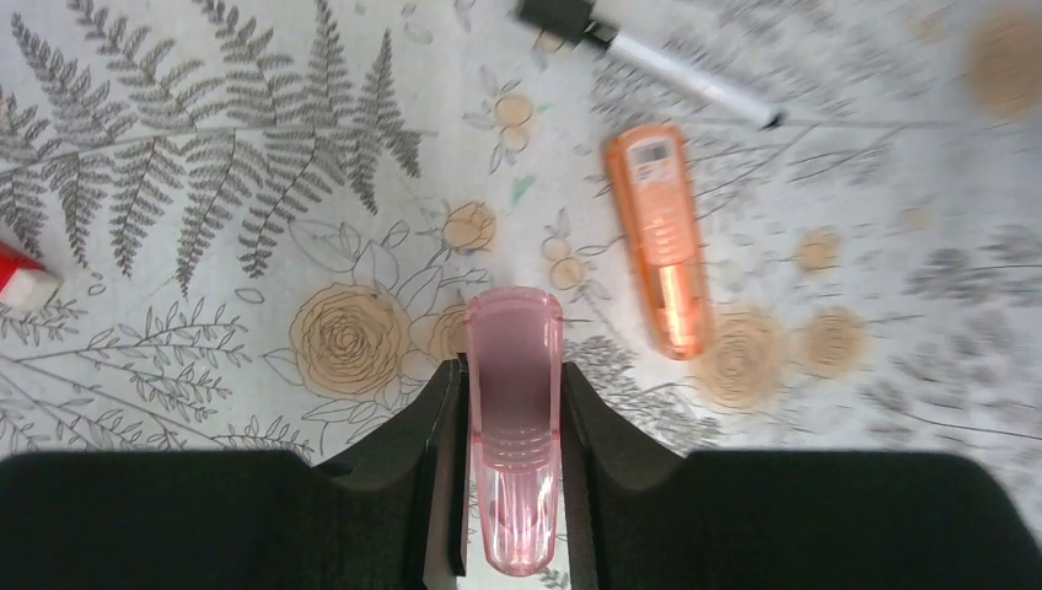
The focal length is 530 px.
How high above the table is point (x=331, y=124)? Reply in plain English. It's 0.0cm up.
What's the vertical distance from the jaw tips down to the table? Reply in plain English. I'd estimate 4.3cm.
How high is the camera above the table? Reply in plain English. It's 18.9cm up.
